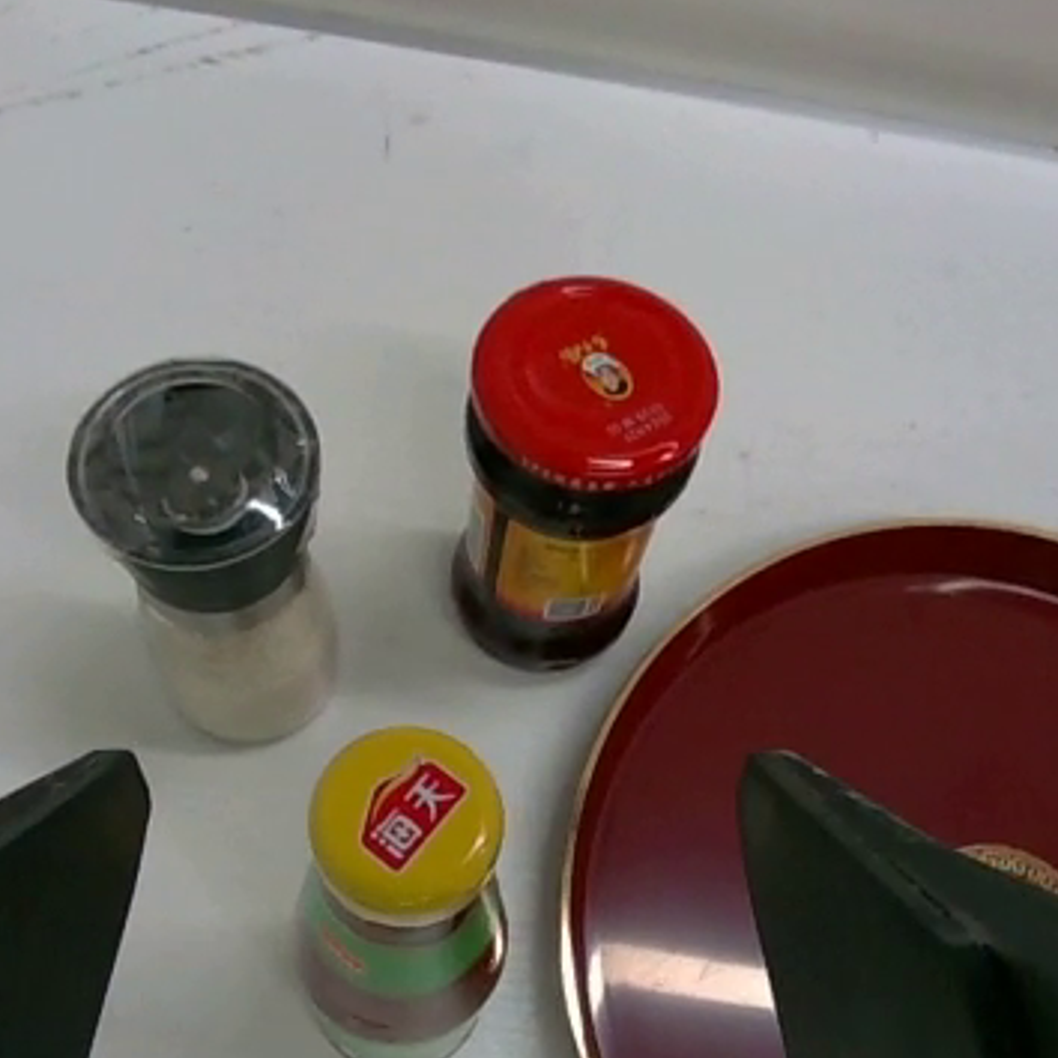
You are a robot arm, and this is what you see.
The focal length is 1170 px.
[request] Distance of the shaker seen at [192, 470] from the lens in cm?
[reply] The depth is 28.8 centimeters.
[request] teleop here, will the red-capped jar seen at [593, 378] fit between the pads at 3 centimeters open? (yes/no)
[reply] no
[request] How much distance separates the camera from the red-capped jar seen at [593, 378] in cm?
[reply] Roughly 30.5 centimeters.
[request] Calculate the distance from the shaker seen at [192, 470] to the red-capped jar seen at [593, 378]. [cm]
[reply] I get 10.6 centimeters.
